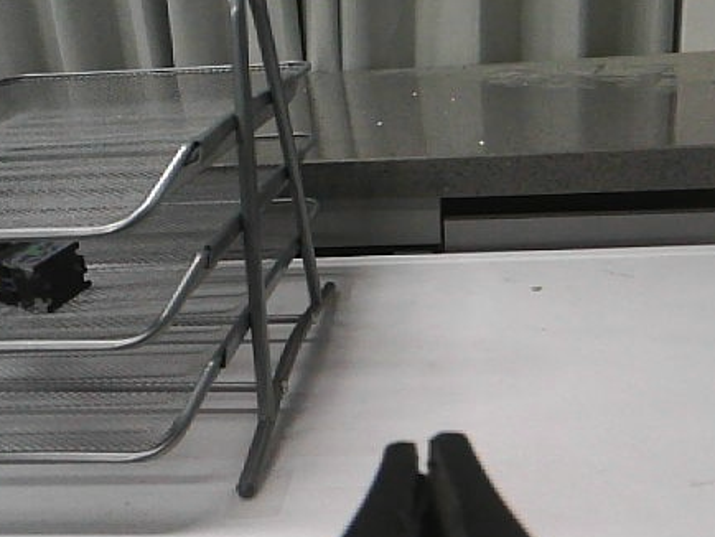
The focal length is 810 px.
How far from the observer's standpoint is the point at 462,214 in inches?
29.86

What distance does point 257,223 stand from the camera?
47.6cm

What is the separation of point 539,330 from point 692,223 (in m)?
0.226

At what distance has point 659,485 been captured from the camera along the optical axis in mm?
422

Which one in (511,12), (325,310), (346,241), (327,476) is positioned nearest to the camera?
(327,476)

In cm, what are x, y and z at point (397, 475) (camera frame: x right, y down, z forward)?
(0.5, 2.6, 10.1)

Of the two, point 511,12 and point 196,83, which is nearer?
point 196,83

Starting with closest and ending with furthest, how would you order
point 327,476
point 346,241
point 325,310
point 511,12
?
point 327,476 < point 325,310 < point 346,241 < point 511,12

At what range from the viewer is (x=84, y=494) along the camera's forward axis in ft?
1.526

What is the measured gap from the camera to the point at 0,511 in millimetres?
459

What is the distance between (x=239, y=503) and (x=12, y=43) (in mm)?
1175

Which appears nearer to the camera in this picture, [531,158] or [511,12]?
[531,158]

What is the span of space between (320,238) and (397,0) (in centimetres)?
65.0

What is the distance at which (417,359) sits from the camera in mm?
574

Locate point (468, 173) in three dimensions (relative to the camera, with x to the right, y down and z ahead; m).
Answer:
(0.100, -0.085, 0.726)

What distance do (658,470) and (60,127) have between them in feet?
1.664

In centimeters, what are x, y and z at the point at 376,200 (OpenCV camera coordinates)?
(1.8, -6.3, 75.1)

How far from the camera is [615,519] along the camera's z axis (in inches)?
15.75

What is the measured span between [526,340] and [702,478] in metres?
0.186

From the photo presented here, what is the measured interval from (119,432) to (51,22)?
102.4 centimetres

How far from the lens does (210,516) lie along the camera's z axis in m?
0.435

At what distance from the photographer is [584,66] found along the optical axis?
3.808 ft
